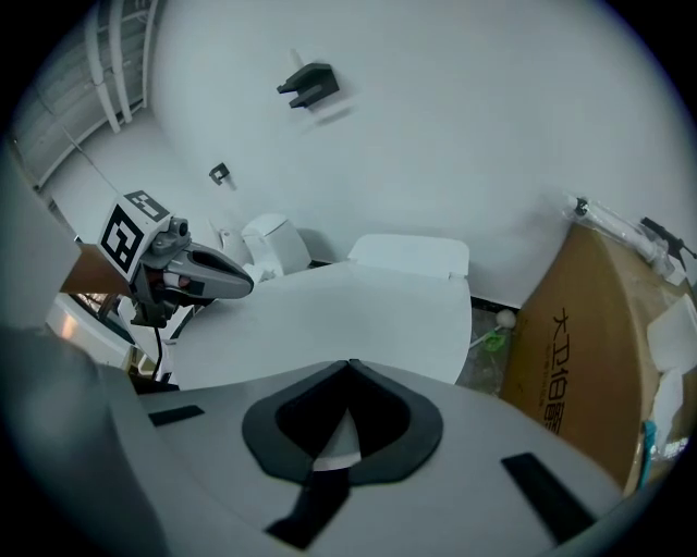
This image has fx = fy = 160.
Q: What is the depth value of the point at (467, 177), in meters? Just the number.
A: 0.397
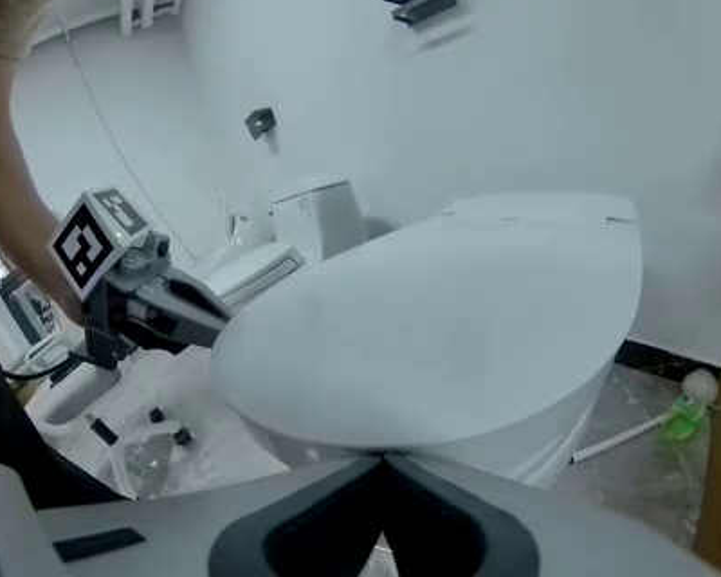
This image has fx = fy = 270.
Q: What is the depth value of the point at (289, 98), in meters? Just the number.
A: 1.222
